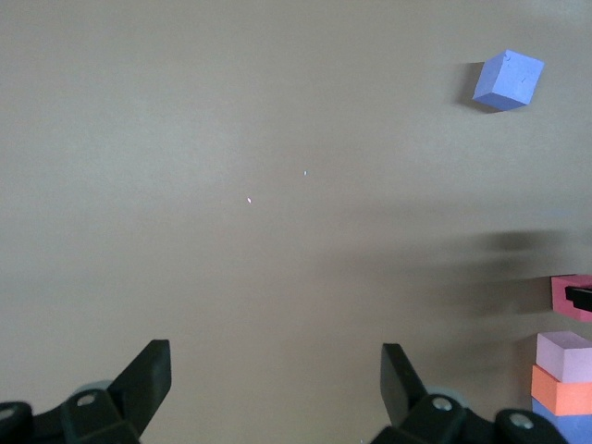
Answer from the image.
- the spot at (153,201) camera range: 579 mm.
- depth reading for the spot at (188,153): 570 mm.
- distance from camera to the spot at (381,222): 595 mm.
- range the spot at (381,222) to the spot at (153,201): 375 mm.
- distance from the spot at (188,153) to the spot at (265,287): 252 mm.
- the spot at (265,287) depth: 605 mm.
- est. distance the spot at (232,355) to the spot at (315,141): 389 mm.
